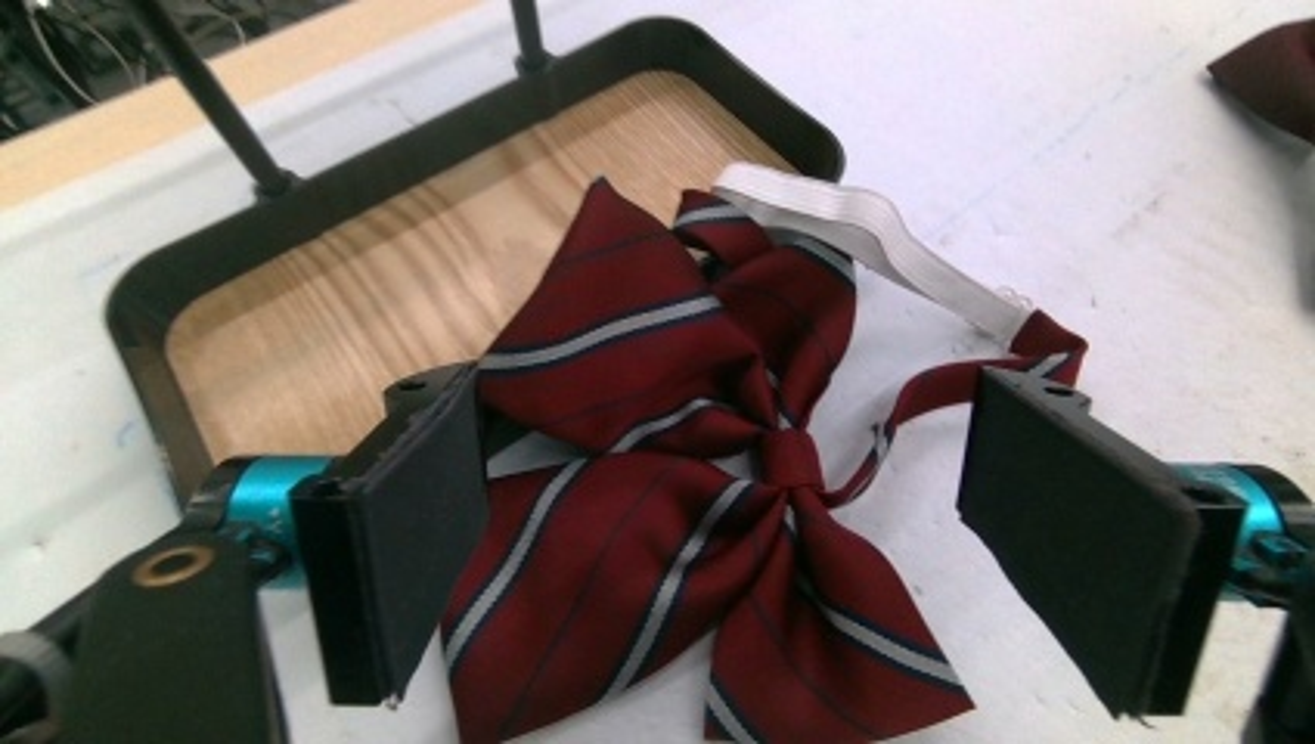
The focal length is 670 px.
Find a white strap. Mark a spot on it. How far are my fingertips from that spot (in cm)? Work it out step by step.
Where the fingertips would meet: at (719, 409), depth ~ 11.2 cm
White strap: at (848, 215), depth ~ 16.7 cm
Forward = object depth - fingertip depth = 16.7 - 11.2 = 5.5 cm
Right of the fingertips ~ 3.7 cm
Down from the fingertips ~ -4.5 cm
Total distance = sqrt(forward**2 + right**2 + down**2) = sqrt(5.5**2 + 3.7**2 + (-4.5)**2) = 8.0 cm
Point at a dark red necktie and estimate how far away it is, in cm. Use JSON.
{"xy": [665, 354], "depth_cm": 17.0}
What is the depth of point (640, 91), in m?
0.24
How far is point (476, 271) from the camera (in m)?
0.21
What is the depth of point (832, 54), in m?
0.27
